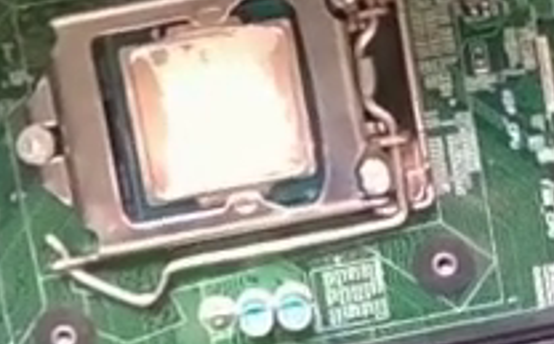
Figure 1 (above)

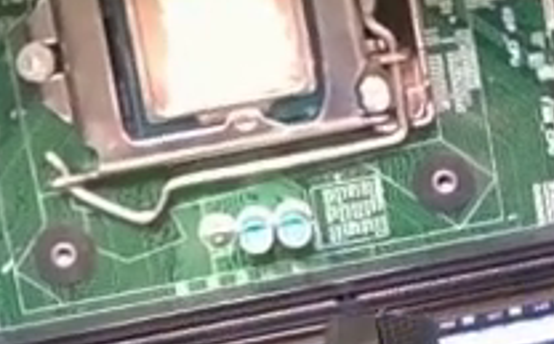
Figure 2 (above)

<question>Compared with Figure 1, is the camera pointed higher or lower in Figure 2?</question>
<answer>lower</answer>
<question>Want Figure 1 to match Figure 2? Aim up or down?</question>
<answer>down</answer>
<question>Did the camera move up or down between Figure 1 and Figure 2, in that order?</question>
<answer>down</answer>
